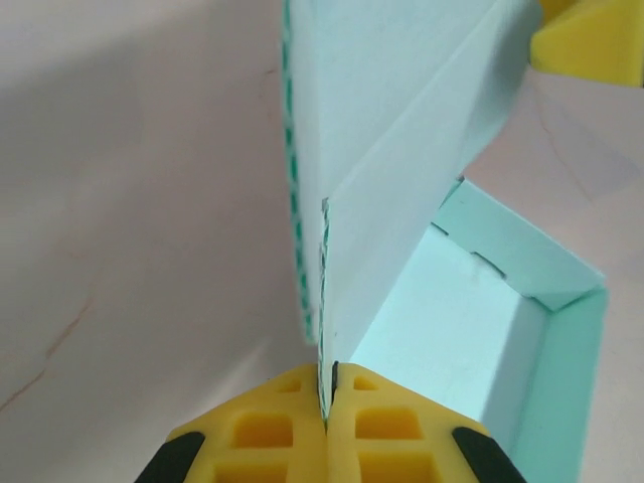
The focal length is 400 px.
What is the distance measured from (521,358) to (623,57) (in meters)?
0.164

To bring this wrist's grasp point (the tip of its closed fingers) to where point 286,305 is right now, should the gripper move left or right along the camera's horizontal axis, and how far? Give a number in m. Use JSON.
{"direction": "left", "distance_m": 0.020}

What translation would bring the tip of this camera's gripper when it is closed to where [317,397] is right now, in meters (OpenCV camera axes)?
(-0.003, -0.005, -0.019)

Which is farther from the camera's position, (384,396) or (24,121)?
(24,121)

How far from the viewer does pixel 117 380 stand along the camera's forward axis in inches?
6.35

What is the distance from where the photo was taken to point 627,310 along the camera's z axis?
0.286 meters

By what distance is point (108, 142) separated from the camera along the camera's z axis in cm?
20.9

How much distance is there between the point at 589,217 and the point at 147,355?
339 mm

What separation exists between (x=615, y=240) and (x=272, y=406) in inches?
13.82

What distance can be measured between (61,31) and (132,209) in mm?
127

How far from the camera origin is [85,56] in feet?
0.748

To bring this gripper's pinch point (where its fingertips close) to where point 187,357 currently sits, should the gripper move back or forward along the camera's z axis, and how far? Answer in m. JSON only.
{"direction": "forward", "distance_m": 0.081}

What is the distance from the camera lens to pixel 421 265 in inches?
9.41

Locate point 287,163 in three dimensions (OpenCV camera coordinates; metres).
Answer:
(-0.022, -0.047, 0.243)

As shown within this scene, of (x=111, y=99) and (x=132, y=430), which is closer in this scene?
(x=132, y=430)

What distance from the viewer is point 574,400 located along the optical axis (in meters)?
0.198

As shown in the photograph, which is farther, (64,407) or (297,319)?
(297,319)

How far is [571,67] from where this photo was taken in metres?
0.151

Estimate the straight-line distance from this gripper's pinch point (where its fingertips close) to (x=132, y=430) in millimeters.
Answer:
107

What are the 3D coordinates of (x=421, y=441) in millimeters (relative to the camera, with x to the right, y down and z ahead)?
(15, 31, 61)

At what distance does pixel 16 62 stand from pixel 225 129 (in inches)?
4.47

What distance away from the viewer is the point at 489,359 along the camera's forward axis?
0.225 m

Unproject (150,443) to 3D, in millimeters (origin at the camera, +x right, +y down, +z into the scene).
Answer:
(-68, 80, 156)

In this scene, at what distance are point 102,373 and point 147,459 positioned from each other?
39 millimetres

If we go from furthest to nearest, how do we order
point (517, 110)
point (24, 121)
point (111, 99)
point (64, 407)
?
point (517, 110), point (111, 99), point (24, 121), point (64, 407)

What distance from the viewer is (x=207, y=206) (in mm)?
211

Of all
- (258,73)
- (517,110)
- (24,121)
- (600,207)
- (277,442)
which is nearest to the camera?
(277,442)
